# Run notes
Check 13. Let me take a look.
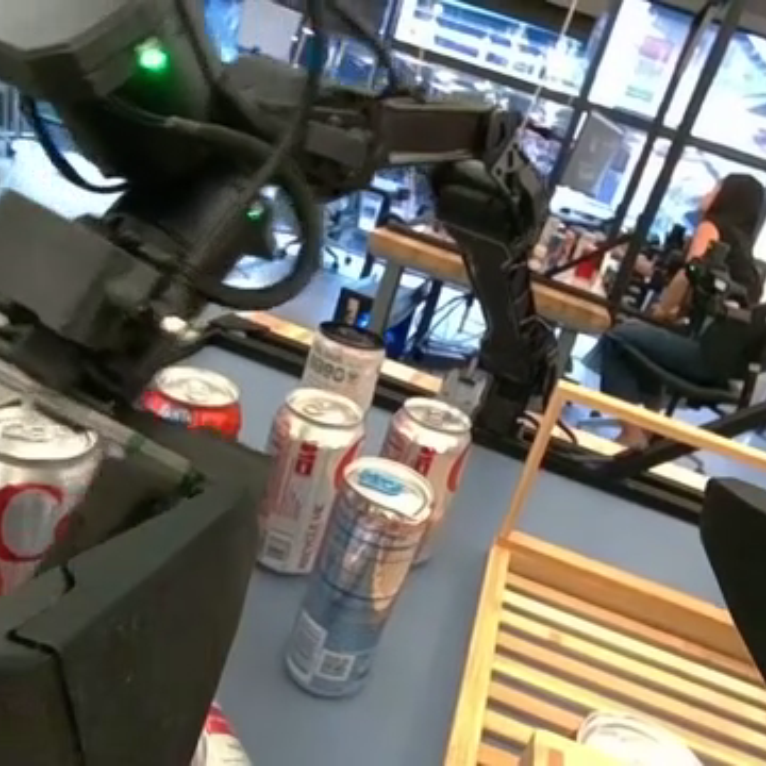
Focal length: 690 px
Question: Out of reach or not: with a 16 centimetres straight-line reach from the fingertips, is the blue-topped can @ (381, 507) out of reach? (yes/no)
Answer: Yes.

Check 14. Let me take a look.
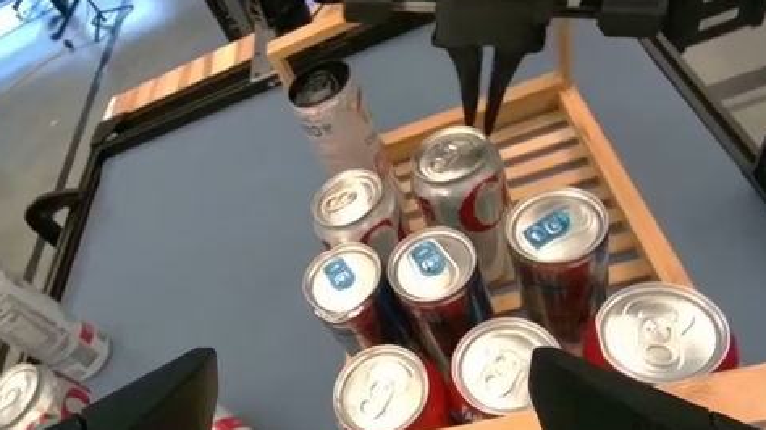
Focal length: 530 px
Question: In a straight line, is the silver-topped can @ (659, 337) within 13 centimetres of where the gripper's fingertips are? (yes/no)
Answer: No.

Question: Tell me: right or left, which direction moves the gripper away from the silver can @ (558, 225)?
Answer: left

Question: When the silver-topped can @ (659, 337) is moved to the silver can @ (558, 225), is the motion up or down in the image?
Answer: up

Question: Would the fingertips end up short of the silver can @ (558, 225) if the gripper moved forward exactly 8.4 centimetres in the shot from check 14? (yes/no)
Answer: Yes.

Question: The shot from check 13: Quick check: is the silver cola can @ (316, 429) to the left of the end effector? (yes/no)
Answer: Yes.

